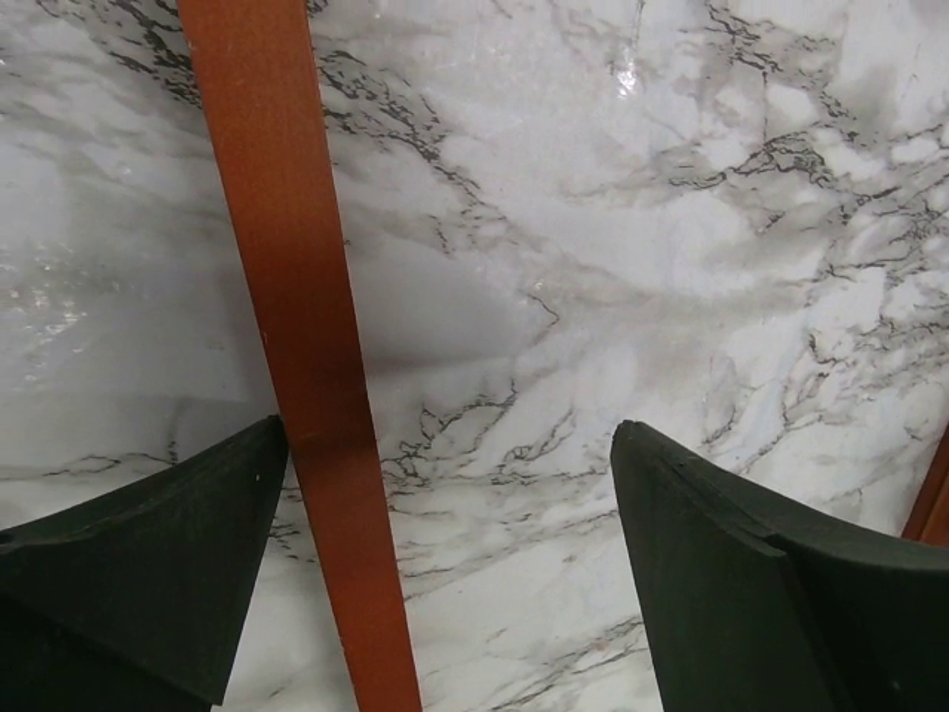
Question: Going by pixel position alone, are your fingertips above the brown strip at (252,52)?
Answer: No

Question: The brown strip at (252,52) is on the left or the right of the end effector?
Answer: Left

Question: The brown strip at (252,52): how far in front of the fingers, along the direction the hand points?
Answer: Approximately 2.8 cm

